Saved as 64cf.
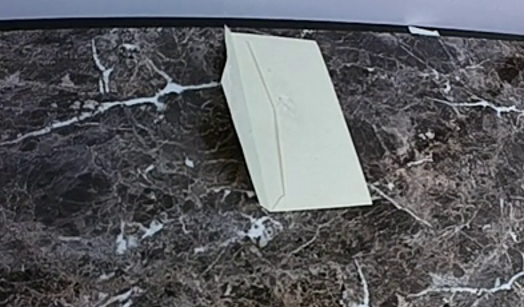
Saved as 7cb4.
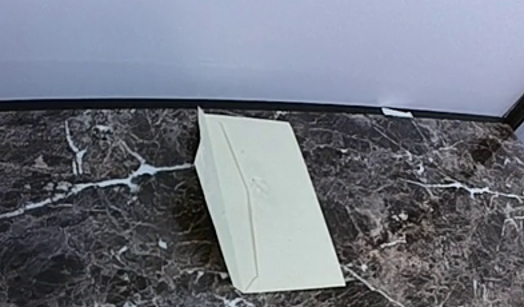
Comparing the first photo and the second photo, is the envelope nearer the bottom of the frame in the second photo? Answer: Yes
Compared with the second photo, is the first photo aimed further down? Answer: Yes
